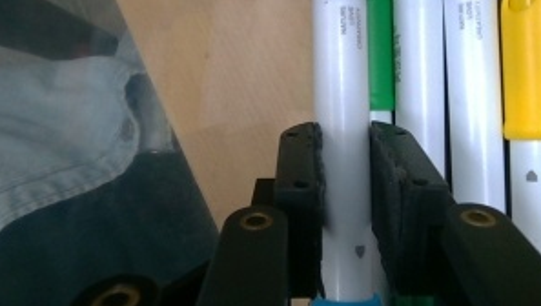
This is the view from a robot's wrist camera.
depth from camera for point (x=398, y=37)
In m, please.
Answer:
0.115 meters
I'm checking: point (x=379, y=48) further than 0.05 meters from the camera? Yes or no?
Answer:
Yes
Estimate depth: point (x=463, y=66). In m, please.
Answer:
0.106 meters
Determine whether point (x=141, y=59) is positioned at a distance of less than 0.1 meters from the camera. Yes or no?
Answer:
No
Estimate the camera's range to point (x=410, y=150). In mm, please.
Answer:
80 millimeters
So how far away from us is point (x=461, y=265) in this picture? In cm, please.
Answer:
6.0 centimeters
